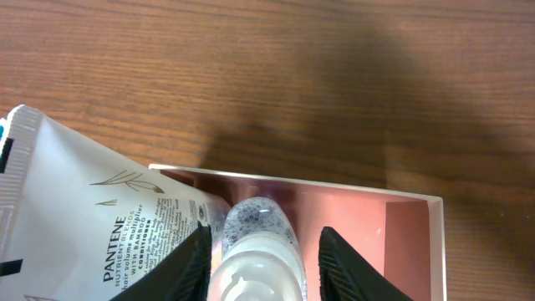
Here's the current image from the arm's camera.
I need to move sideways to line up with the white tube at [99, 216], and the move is 0.053 meters to the left.
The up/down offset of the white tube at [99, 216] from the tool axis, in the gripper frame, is 0.016 meters up.
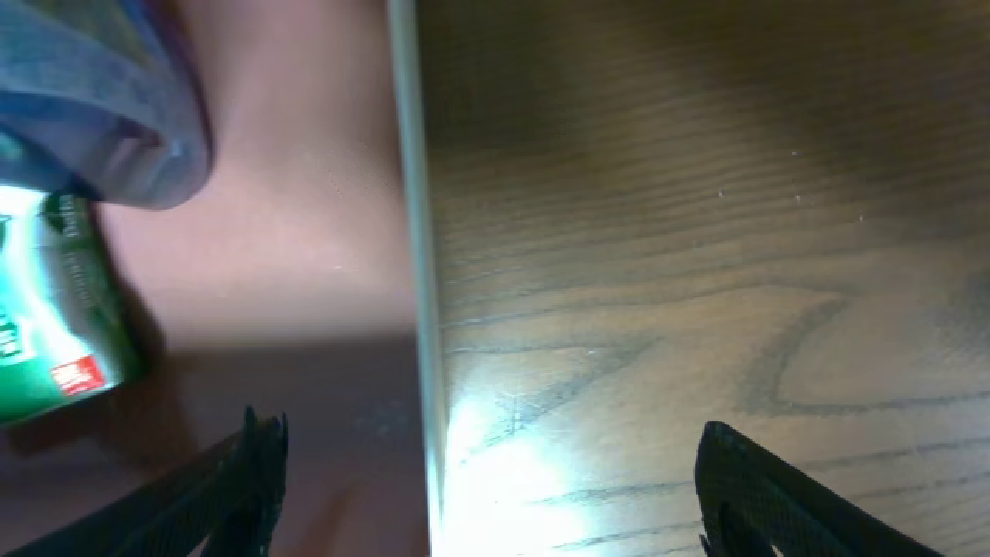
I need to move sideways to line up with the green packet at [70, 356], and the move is 0.137 meters to the left.
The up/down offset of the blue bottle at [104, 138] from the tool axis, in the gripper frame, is 0.050 meters up.
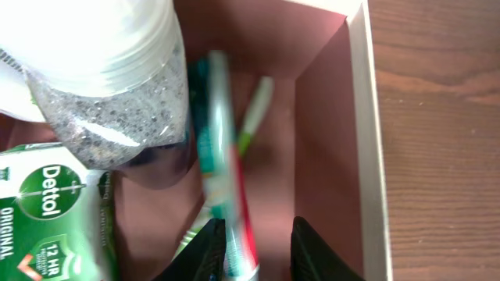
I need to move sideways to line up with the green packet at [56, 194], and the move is 0.099 meters to the left.
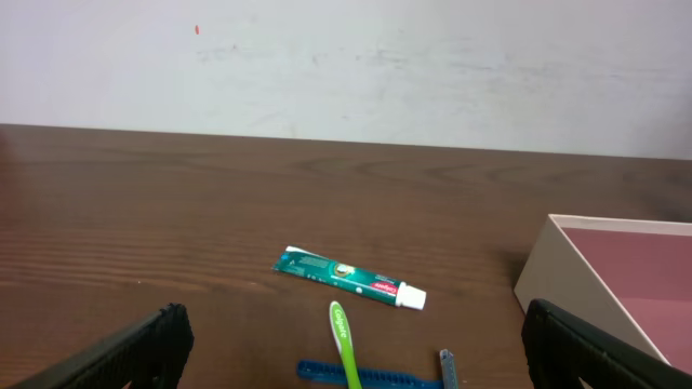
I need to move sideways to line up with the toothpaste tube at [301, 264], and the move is 0.044 meters to the left.
